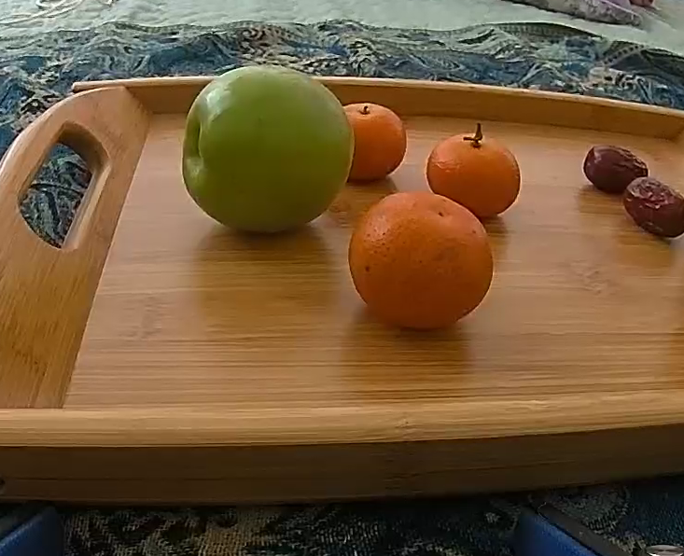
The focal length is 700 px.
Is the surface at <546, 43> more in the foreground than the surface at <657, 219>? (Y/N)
N.
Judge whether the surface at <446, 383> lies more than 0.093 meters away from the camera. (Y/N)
Y.
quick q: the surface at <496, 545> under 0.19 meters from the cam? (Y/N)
Y.
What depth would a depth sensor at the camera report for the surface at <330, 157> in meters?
0.220 meters.
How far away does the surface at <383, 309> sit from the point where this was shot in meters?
0.187 meters.
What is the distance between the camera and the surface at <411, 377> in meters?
0.182 meters.
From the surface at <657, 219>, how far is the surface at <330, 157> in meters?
0.135 meters.
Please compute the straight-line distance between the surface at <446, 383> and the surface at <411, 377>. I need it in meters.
0.009 meters.
